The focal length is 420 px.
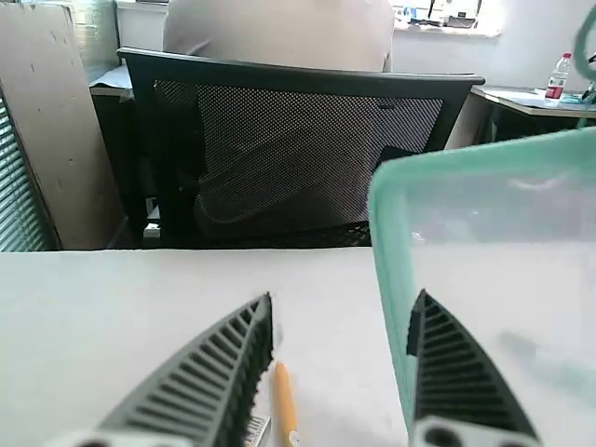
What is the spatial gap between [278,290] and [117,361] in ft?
0.502

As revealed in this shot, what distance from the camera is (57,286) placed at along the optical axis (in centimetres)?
42.6

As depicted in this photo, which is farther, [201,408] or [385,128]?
[385,128]

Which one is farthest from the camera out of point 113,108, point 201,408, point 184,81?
point 113,108

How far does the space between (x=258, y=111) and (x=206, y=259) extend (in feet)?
0.773

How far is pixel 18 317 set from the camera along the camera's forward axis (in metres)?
0.384

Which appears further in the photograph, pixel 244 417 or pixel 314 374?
pixel 314 374

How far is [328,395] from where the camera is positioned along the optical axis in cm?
30.6

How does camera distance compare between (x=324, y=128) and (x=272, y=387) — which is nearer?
(x=272, y=387)

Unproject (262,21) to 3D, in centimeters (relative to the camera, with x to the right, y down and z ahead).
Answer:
(-6.1, -32.3, 67.3)

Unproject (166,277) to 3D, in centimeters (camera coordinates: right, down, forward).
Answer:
(-13.9, 5.4, 43.7)

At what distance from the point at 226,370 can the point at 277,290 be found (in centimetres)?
32.0

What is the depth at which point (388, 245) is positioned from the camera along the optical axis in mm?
200

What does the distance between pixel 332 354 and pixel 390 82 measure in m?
0.385

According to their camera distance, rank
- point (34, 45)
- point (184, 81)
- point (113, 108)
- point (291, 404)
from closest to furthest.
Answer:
point (291, 404) → point (184, 81) → point (34, 45) → point (113, 108)

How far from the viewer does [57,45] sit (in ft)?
3.452

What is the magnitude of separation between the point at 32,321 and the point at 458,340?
0.393 metres

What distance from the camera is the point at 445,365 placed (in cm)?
10.5

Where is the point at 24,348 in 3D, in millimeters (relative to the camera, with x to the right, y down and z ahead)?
(-228, 102, 348)

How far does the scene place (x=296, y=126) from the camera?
60.6cm

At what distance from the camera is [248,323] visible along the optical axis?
11.3cm

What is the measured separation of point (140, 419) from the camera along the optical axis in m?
0.082

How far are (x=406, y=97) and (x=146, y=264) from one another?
1.342 feet
